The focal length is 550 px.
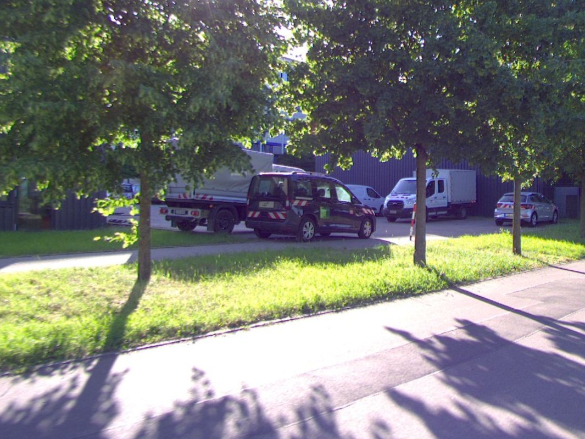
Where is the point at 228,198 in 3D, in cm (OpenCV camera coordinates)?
(-182, -60, 1616)

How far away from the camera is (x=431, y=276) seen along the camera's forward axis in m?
8.81

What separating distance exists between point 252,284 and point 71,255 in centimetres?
497

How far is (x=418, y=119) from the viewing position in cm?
812

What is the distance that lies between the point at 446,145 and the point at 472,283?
2.34 meters

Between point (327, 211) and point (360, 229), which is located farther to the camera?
point (360, 229)

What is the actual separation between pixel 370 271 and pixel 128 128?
452 centimetres

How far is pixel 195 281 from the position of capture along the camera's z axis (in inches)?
328

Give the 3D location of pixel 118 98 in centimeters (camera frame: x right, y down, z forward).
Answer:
(-207, -141, 680)

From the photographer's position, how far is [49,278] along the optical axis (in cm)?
804

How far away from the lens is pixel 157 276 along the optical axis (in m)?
8.51

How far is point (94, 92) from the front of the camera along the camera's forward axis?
6.76m

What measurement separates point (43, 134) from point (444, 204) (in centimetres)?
2236

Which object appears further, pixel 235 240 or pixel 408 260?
pixel 235 240

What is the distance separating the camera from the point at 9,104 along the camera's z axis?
22.1 feet

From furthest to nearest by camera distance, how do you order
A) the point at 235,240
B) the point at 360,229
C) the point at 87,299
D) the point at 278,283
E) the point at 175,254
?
the point at 360,229
the point at 235,240
the point at 175,254
the point at 278,283
the point at 87,299

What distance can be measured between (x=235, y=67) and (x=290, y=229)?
8458mm

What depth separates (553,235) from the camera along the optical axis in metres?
16.3

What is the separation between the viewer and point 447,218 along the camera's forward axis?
1087 inches

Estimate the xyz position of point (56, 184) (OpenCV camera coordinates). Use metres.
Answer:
(-2.67, -0.39, 6.58)

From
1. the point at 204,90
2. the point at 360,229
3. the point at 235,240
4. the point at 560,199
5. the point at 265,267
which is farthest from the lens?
the point at 560,199

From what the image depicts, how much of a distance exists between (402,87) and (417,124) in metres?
0.84

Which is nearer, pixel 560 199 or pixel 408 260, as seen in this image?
pixel 408 260
